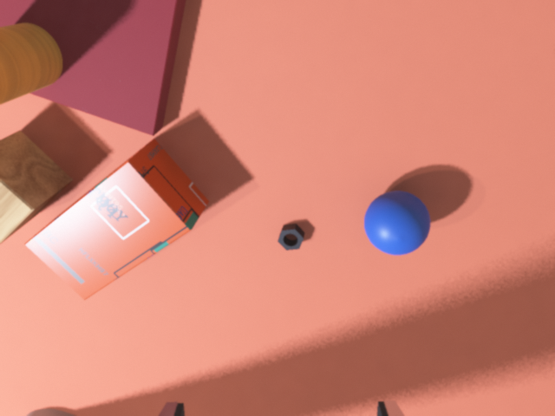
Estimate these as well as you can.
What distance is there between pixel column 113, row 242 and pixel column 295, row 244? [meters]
approximately 0.121m
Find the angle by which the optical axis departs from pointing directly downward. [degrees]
approximately 29°
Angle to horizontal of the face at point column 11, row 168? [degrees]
approximately 90°
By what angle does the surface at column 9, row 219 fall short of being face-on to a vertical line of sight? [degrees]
approximately 0°
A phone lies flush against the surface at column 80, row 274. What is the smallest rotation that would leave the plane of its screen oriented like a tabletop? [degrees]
approximately 0°
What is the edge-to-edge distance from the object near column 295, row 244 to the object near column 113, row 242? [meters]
approximately 0.054m
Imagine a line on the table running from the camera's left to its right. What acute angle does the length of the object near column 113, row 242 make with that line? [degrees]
approximately 38°
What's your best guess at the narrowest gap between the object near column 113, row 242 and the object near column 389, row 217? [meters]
approximately 0.106m
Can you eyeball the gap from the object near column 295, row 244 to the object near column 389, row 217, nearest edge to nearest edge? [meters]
approximately 0.044m
